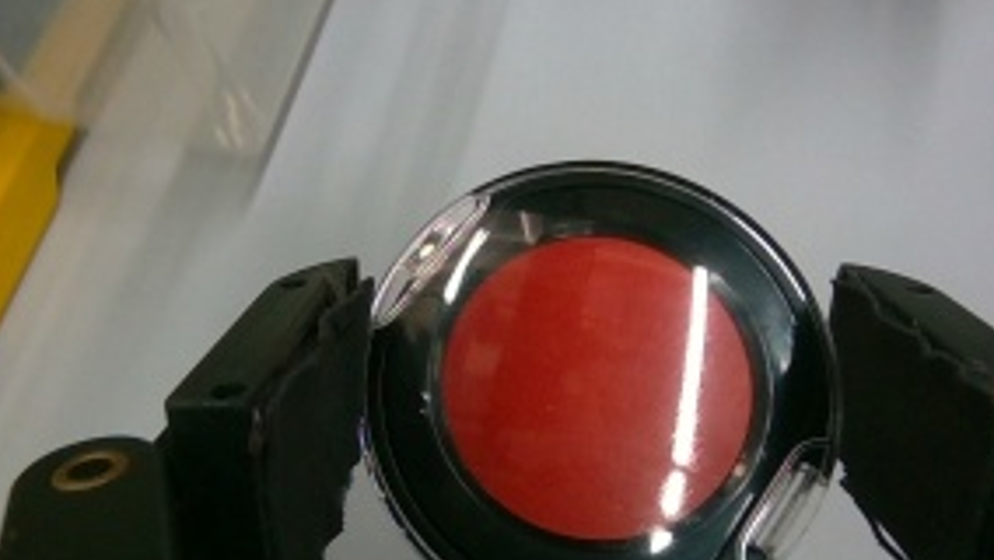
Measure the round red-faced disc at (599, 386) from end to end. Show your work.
True size: about 3.4 cm
Edges: (442, 386), (750, 386)
Size in the image = 750 - 442 = 308 px
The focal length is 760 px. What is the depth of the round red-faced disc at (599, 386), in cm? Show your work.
Depth = focal length * true size / size in the image = 760 * 3.4 / 308 = 8.4 cm
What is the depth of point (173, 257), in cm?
24.5
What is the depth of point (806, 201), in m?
0.247
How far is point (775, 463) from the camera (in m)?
0.081
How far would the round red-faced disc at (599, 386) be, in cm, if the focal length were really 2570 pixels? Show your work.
Depth = focal length * true size / size in the image = 2570 * 3.4 / 308 = 28.4 cm
